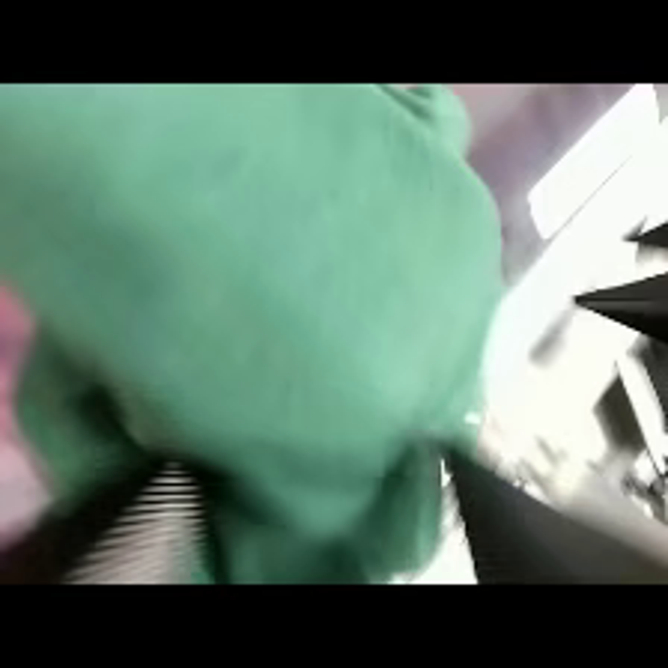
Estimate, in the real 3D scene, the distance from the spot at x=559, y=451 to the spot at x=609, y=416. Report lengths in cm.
About 10.8 cm

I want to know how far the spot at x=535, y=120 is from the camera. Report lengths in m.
About 0.478 m

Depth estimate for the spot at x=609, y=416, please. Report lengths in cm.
About 55.9 cm

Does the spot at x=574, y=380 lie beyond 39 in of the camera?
No

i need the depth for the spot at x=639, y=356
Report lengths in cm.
About 55.1 cm

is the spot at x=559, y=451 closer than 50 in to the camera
Yes

